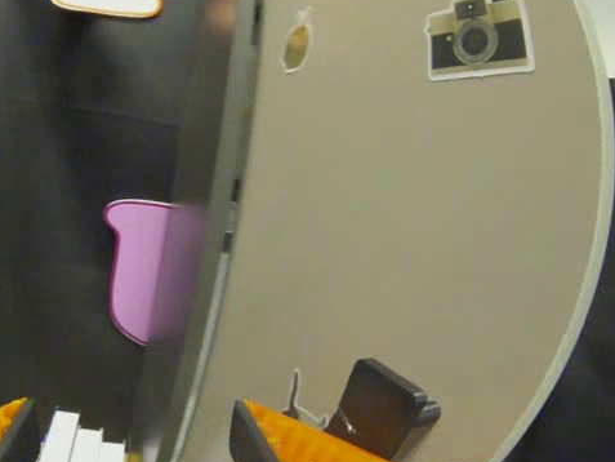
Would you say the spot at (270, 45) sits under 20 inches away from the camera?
Yep.
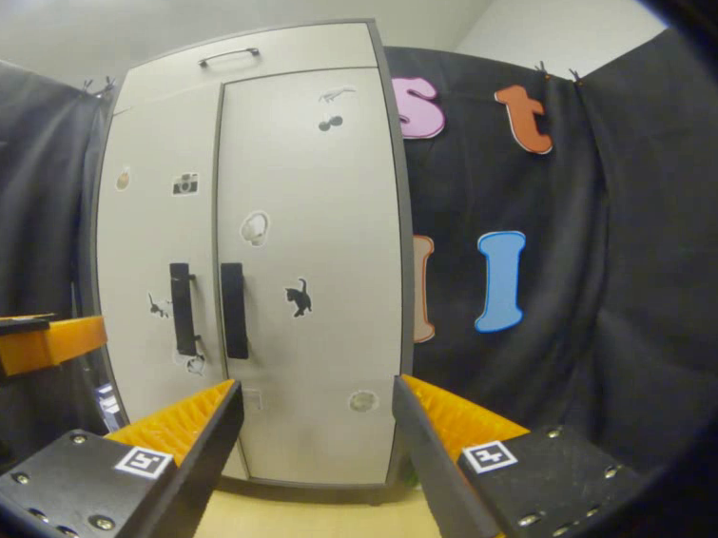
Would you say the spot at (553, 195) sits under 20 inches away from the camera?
Nope.
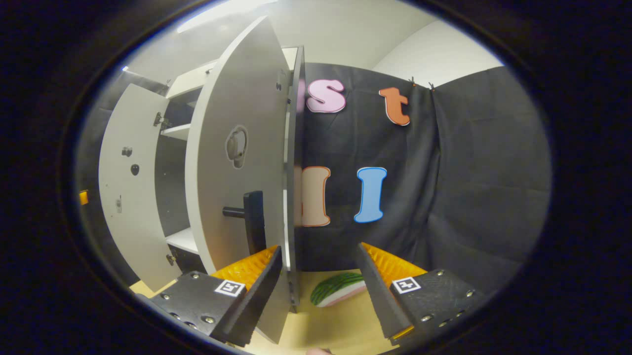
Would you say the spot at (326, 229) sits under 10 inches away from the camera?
Nope.
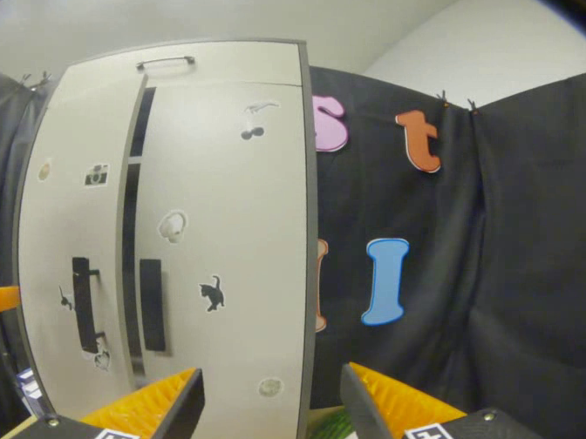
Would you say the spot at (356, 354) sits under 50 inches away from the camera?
Yep.
